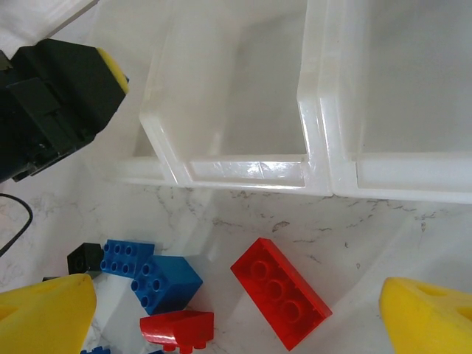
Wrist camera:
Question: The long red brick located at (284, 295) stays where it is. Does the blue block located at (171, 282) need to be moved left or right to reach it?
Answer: right

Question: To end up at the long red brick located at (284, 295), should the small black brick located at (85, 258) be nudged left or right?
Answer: right

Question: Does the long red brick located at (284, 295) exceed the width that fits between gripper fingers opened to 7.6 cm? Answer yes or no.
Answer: no

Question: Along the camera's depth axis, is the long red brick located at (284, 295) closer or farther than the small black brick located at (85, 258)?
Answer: closer

